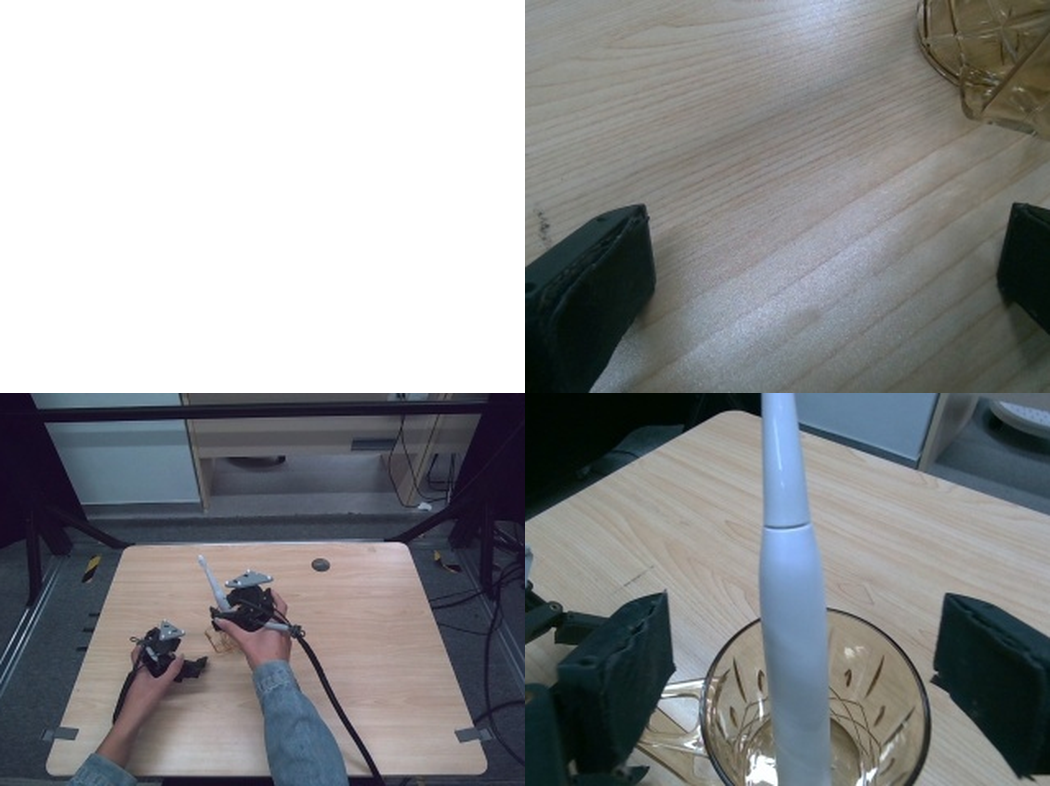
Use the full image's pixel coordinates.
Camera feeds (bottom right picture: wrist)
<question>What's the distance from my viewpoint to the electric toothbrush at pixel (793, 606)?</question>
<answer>Estimated at 4.6 inches.</answer>
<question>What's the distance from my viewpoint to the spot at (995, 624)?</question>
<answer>Estimated at 3.1 inches.</answer>
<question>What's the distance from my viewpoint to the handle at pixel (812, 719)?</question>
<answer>Estimated at 5.4 inches.</answer>
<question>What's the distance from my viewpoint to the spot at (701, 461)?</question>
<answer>Estimated at 15.6 inches.</answer>
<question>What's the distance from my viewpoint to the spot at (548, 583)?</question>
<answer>Estimated at 11.1 inches.</answer>
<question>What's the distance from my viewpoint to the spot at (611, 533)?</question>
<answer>Estimated at 12.6 inches.</answer>
